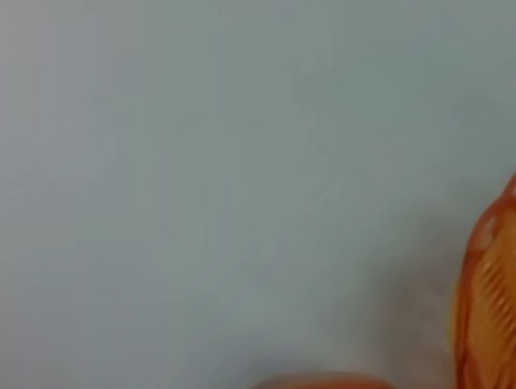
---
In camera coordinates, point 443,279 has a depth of 35.4 cm.
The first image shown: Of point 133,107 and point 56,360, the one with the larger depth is point 133,107.
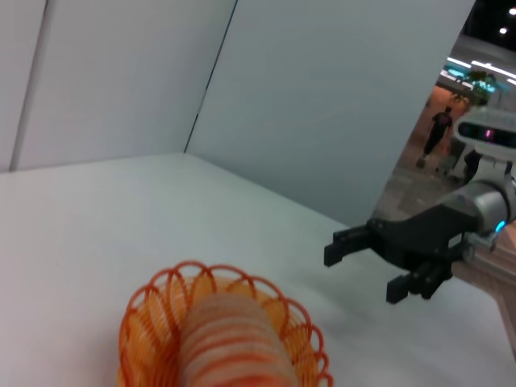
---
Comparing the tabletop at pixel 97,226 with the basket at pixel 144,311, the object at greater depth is the tabletop.
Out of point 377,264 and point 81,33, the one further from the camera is point 377,264.
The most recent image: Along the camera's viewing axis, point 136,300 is 40.0 cm out.
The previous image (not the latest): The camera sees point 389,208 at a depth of 37.2 cm.
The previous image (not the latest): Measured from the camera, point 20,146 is 33.7 cm away.
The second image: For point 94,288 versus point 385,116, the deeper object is point 385,116.
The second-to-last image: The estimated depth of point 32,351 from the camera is 28.5 cm.
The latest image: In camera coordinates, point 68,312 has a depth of 35.6 cm.
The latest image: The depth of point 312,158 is 85.0 cm.
